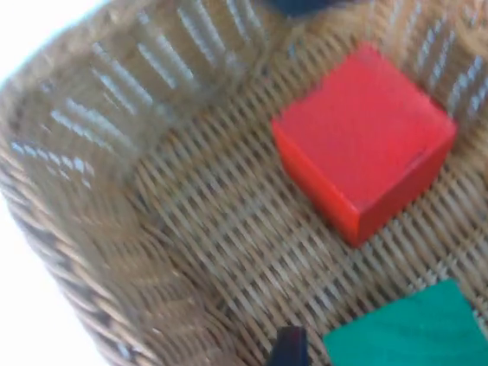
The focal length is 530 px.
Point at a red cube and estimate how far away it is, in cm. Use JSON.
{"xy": [363, 138], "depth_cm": 19.3}
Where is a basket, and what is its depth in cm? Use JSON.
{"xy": [104, 216], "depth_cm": 22.8}
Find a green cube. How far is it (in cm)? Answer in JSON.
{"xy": [424, 355], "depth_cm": 17.3}
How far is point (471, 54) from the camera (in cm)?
21.0
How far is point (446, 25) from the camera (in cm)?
21.3
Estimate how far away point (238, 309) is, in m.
0.234
